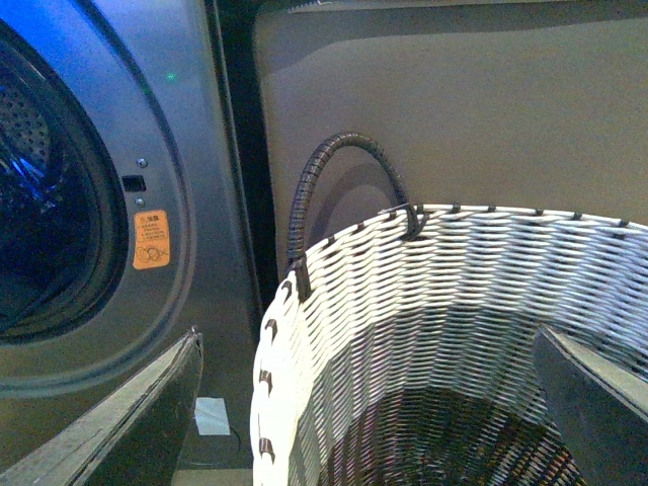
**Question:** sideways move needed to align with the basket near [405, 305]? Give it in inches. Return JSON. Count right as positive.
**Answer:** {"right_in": 3.0}

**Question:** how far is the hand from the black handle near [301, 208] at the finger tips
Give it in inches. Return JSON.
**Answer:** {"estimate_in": 7.3}

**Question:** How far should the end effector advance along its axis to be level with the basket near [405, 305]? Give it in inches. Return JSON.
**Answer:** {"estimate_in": 10.3}

